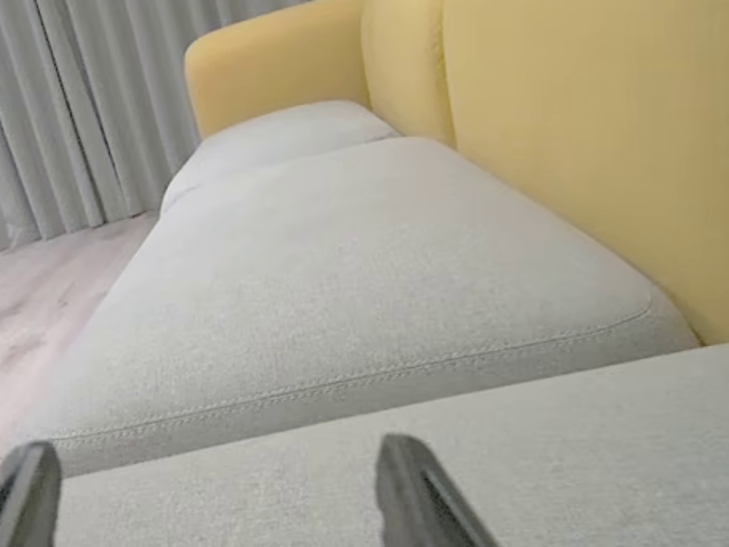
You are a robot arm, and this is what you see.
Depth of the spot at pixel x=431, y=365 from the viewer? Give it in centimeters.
About 60.7 cm from the camera.
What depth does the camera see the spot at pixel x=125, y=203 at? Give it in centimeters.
That's 365.1 cm.
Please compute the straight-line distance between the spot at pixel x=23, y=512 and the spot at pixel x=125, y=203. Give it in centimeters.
Just about 374.7 cm.
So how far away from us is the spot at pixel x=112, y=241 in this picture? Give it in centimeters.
The depth is 319.6 cm.
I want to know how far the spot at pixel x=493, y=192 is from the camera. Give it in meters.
I'd say 1.025 m.
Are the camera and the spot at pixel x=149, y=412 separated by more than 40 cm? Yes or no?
Yes.
